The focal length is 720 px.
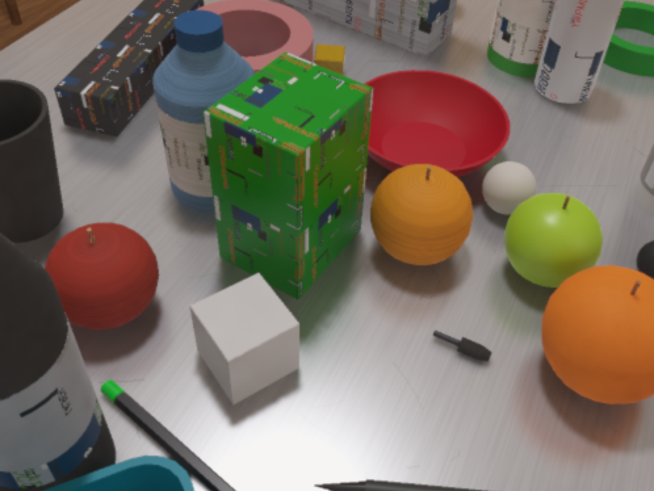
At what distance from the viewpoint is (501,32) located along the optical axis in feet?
2.130

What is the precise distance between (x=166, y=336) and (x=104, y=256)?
0.221 feet

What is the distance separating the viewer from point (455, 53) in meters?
0.689

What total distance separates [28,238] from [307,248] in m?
0.199

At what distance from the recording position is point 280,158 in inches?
15.55

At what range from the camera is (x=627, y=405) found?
429mm

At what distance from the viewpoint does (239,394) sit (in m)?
0.421

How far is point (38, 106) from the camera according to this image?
47.8cm

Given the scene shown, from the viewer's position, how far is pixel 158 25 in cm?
63.3

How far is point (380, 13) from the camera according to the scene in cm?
67.9

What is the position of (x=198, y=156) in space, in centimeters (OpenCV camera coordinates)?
(-8.7, -6.1, 49.3)

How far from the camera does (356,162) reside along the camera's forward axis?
45.9cm

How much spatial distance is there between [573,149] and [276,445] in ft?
1.173

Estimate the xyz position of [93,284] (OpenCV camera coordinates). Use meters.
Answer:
(-0.132, 0.022, 0.417)

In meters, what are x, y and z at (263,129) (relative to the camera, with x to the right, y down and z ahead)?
(-0.035, -0.065, 0.399)
